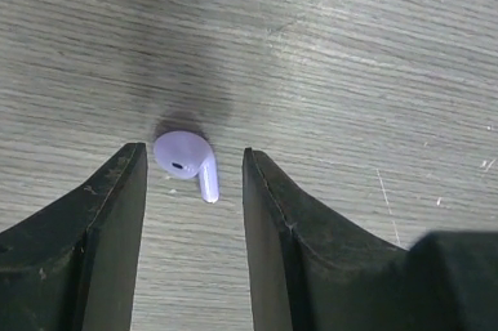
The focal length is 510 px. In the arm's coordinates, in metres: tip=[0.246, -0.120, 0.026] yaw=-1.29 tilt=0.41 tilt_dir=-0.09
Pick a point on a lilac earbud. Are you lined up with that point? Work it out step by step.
Lilac earbud: at (182, 153)
Spot straight below the gripper: (186, 139)
Error right in the image ≈ -0.001 m
Error up in the image ≈ -0.005 m
Image right, in the arm's axes = (cos(yaw), sin(yaw)) = (cos(-1.29), sin(-1.29)) = (0.277, -0.961)
Image up, in the arm's axes = (-sin(yaw), cos(yaw)) = (0.961, 0.277)
Move = error right * image right + error up * image up = -0.001 * (0.277, -0.961) + (-0.005) * (0.961, 0.277) = (-0.005, 0.000) m
New position = tip + move = (0.246, -0.120) + (-0.005, 0.000) = (0.241, -0.120) m
Distance to move = sqrt((-0.005)^2 + 0.000^2) = 0.005 m
Lined up (within 0.02 m)? 0.005 < 0.02, so yes
